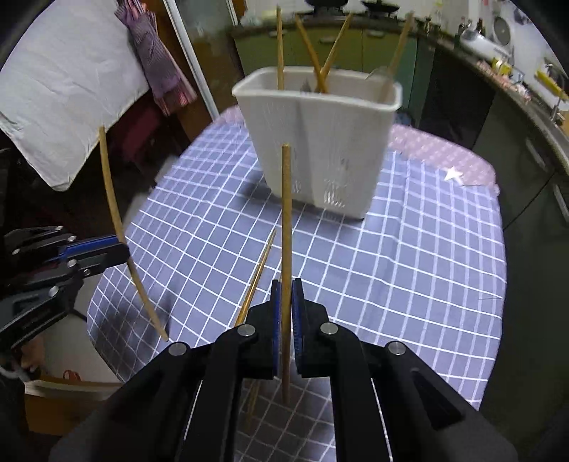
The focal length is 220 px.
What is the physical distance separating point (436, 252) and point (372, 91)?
196mm

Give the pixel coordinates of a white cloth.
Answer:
(64, 89)

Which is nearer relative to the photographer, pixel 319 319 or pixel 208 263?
pixel 319 319

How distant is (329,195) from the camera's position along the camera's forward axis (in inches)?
9.63

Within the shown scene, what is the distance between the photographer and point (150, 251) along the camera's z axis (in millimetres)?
289

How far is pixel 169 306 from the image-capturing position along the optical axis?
0.794 feet

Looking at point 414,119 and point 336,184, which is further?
point 414,119

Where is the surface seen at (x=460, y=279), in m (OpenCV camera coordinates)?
(0.216, 0.054, 0.196)

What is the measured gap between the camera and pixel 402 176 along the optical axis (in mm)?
277

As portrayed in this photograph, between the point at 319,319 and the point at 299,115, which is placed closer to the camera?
the point at 319,319

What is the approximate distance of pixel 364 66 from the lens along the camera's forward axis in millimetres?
1134

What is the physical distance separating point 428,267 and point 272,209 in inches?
8.26

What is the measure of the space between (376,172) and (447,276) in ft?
0.51

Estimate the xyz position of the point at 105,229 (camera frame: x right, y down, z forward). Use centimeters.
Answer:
(-139.8, -4.1, 131.8)

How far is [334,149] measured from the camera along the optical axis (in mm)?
180

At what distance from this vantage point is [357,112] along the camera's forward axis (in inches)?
5.30

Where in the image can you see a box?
(71,391)

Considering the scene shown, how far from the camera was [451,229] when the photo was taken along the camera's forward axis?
22.8 centimetres

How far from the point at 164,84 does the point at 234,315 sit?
1206 millimetres

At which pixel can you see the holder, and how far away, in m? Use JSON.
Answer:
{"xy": [320, 142], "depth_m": 0.180}
